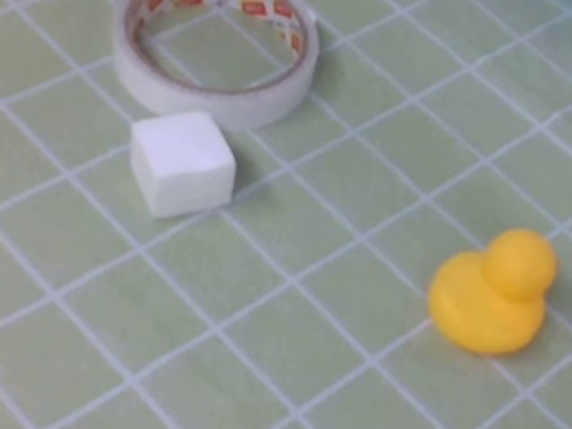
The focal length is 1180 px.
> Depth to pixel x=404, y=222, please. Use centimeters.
Around 51.1 cm
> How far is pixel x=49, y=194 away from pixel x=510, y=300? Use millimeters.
Around 191 mm
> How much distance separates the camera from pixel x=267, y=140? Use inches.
Around 20.9 in
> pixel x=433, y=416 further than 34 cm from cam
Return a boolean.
True
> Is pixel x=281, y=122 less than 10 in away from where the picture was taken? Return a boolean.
False
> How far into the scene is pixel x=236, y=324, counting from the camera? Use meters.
Around 0.463 m
